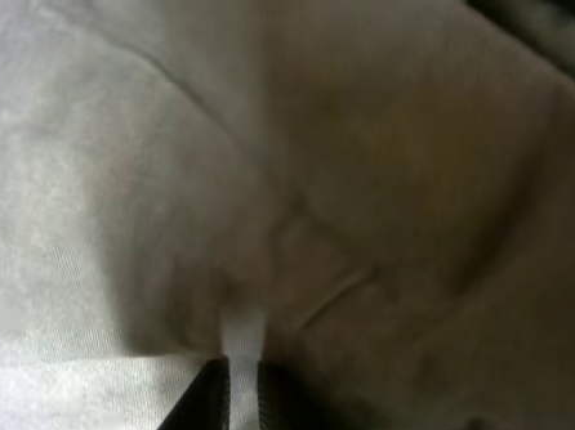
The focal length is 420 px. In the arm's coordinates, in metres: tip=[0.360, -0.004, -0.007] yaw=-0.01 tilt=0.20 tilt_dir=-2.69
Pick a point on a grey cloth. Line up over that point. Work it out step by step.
Grey cloth: at (30, 193)
Where the gripper would land: (242, 383)
Offset right in the picture ≈ -0.044 m
Offset up in the picture ≈ 0.042 m
Picture right, in the arm's axes = (cos(yaw), sin(yaw)) = (cos(-0.01), sin(-0.01)) = (1.000, -0.010)
Picture up, in the arm's axes = (-sin(yaw), cos(yaw)) = (0.010, 1.000)
Move = offset right · picture right + offset up · picture up = -0.044 · (1.000, -0.010) + 0.042 · (0.010, 1.000) = (-0.044, 0.042) m
New position = tip + move = (0.360, -0.004) + (-0.044, 0.042) = (0.316, 0.038) m
Distance to move = √((-0.044)² + 0.042²) = 0.061 m
Lined up before moving (within 0.02 m)? 0.061 ≥ 0.02, so no
